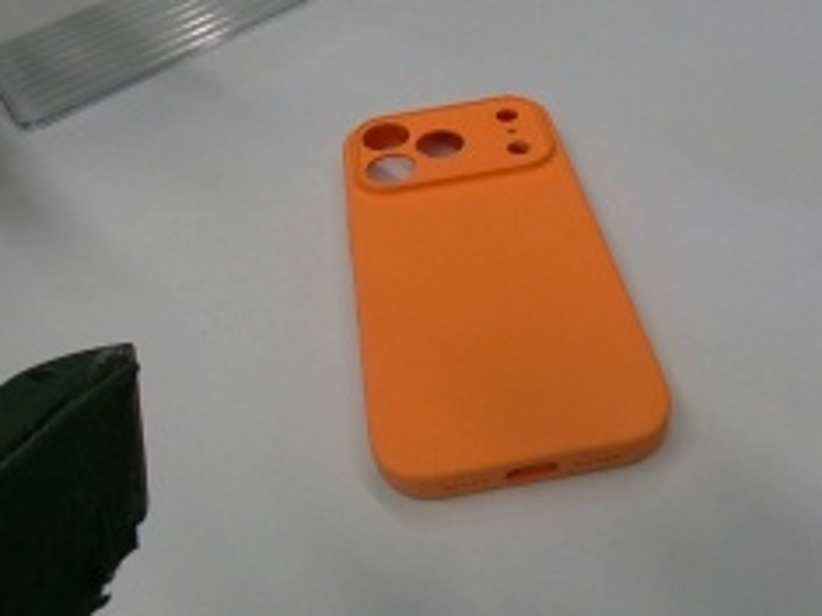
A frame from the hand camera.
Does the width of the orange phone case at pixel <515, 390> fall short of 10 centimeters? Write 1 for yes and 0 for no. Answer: 1
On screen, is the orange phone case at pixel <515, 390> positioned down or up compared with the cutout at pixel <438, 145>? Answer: down
